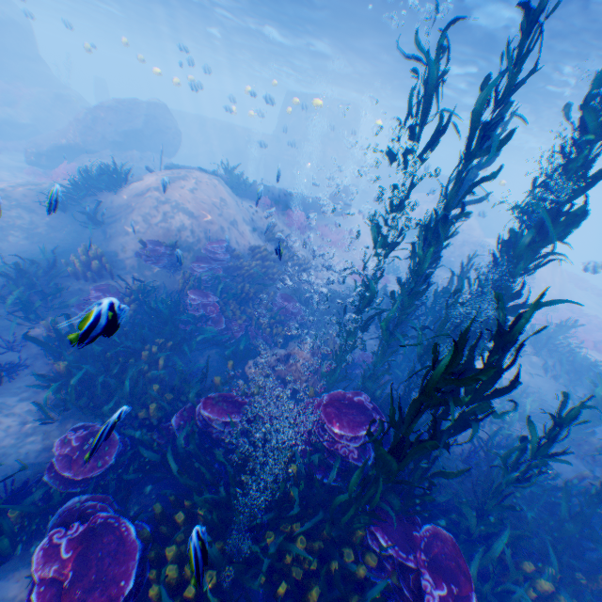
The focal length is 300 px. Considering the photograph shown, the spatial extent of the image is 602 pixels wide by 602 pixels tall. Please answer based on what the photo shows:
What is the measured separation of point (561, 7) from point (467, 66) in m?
8.55

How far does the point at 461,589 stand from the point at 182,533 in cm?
372

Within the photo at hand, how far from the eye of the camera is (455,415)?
8320 millimetres

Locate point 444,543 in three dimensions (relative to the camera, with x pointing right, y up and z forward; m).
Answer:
(2.00, -3.38, 4.20)

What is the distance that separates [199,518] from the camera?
4.27m

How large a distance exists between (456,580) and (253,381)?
4.84 m

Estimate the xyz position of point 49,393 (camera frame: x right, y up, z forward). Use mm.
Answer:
(-4921, -1812, 5887)

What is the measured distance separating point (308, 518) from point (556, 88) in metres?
26.5

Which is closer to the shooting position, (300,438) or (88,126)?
(300,438)

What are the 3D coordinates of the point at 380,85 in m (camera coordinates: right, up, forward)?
(7.69, 20.88, 29.11)

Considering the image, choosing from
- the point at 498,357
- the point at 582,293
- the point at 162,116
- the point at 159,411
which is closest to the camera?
the point at 498,357

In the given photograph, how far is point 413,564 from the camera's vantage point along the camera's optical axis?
3877mm

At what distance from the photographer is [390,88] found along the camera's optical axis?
2939 cm

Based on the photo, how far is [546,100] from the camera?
20766 millimetres

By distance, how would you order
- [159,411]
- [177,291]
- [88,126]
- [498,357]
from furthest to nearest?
[88,126], [177,291], [159,411], [498,357]

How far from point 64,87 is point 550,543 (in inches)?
1712

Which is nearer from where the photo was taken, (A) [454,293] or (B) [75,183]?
(A) [454,293]

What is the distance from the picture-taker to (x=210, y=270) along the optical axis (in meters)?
10.6

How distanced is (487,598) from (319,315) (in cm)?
833

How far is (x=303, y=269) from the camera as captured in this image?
14.0 metres

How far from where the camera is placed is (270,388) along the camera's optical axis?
289 inches

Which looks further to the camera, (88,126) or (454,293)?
(88,126)

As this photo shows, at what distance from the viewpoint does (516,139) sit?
35750 millimetres
